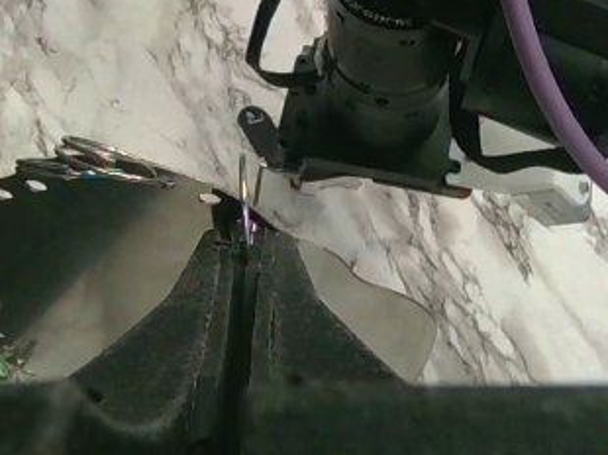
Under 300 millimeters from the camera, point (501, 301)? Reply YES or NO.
NO

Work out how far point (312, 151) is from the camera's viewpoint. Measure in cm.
About 37.6 centimeters.

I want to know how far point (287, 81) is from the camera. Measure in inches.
Close to 15.6 inches.

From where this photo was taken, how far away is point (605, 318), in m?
Roughly 0.549 meters from the viewpoint.

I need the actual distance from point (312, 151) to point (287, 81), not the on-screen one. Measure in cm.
Close to 4.5 centimeters.

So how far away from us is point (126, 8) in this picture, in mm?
Looks like 493 millimeters.

